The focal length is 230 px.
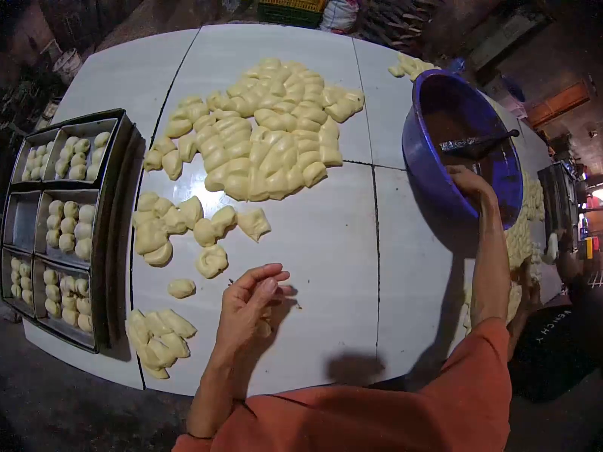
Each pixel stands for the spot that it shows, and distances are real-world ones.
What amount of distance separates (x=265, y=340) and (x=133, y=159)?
1.438 ft

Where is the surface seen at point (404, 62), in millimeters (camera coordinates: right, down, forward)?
(342, -551, 578)

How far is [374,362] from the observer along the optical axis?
1.347 feet

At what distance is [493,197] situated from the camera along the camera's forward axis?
31.6 cm

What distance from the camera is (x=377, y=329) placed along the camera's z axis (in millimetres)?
428

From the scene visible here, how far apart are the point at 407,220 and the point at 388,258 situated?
100 millimetres

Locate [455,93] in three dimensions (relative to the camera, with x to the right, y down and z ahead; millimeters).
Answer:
(475, -418, 515)

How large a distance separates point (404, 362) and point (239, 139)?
23.57 inches

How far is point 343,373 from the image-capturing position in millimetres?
396

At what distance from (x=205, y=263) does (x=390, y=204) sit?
0.395m

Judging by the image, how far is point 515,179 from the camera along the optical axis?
0.435 meters

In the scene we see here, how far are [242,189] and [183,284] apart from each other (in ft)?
0.668

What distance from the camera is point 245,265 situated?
1.579 feet

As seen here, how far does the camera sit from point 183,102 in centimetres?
42.1

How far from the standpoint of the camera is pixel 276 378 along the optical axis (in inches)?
14.69

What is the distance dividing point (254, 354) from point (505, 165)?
0.801 meters

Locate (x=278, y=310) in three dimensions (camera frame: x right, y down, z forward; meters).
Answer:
(-0.042, 0.151, 0.396)

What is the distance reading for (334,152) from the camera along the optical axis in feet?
1.536
